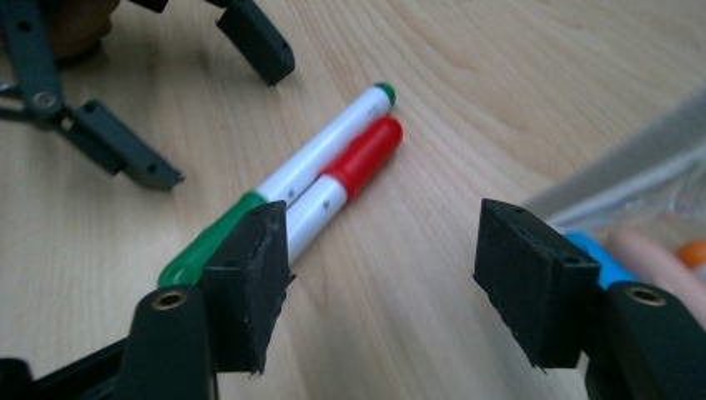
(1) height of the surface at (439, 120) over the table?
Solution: 0 millimeters
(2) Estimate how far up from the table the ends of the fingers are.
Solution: 33 millimeters
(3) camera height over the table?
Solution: 129 millimeters
